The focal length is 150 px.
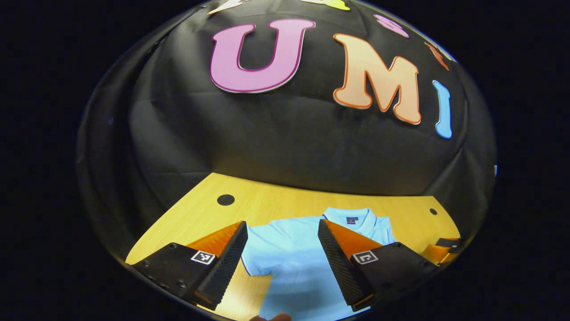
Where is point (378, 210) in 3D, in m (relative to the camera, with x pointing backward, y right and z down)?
(-0.369, 0.307, 0.175)

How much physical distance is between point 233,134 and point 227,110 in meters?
0.083

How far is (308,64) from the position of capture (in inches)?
10.61

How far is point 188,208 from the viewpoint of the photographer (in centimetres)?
31.1

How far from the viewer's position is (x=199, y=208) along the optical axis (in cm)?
32.3

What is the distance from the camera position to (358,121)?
32.7 cm

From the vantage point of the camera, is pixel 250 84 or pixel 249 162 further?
pixel 249 162

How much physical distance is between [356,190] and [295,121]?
0.333 metres

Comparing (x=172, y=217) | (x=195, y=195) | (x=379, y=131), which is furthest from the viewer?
(x=195, y=195)

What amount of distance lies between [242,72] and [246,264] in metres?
0.494

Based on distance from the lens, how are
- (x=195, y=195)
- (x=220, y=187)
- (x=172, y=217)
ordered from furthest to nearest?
(x=220, y=187), (x=195, y=195), (x=172, y=217)

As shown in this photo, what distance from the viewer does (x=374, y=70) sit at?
0.247 m

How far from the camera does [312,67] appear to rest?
0.272 metres

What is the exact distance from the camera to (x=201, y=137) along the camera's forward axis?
0.405 metres

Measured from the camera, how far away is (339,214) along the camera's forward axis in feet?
1.187

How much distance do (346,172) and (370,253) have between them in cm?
37.4

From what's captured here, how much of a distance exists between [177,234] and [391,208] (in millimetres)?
641

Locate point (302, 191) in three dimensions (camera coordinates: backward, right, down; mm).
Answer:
(-459, 57, 105)

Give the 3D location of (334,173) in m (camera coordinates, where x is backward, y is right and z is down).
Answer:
(-0.419, 0.152, 0.034)

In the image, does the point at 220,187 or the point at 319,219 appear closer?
the point at 319,219

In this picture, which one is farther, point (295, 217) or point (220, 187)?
point (220, 187)

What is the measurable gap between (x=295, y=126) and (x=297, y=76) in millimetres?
150

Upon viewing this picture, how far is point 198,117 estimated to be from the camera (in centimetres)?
36.6
